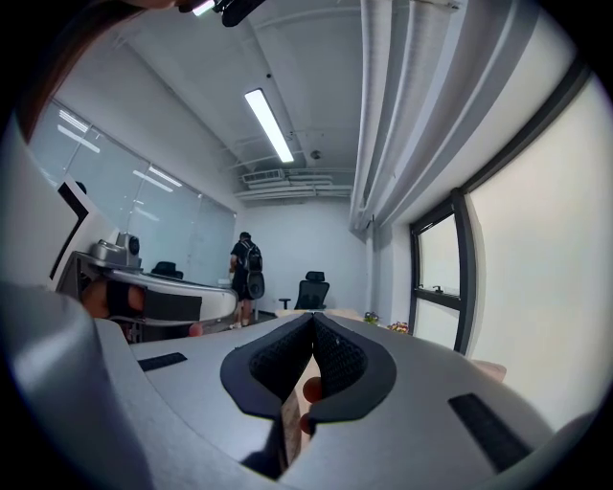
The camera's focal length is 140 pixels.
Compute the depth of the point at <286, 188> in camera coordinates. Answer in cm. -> That's 285.0cm.
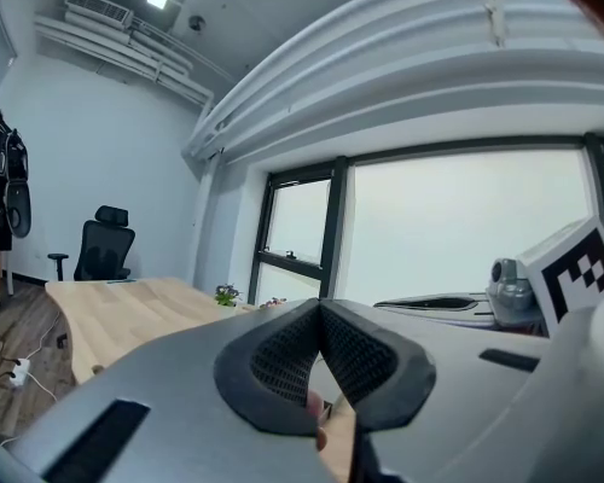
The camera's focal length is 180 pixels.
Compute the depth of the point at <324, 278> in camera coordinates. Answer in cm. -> That's 127.8cm.
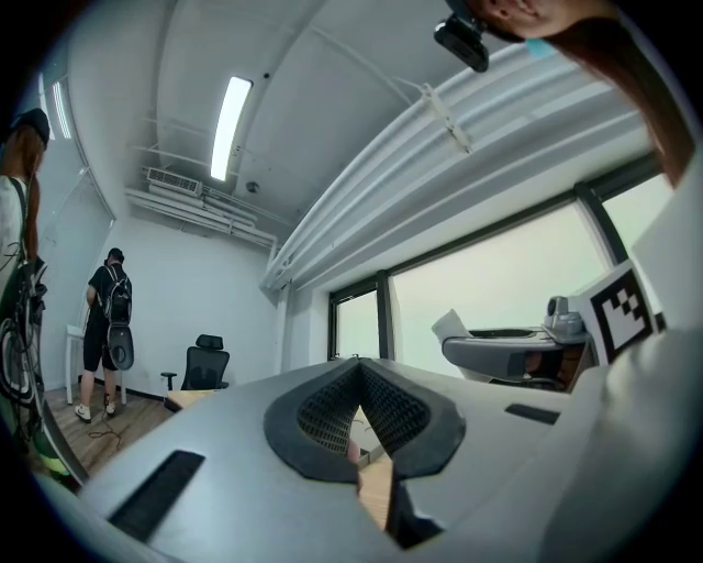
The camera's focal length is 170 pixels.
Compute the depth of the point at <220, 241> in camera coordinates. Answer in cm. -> That's 233.4cm.
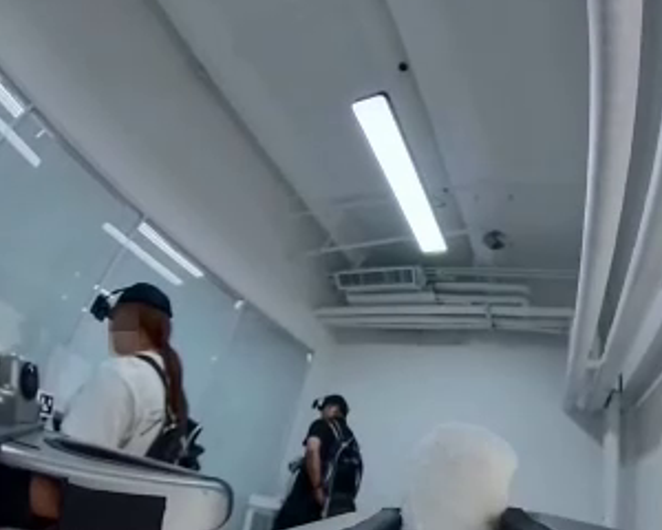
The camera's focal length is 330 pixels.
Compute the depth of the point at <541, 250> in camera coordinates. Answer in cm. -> That's 253.9cm.
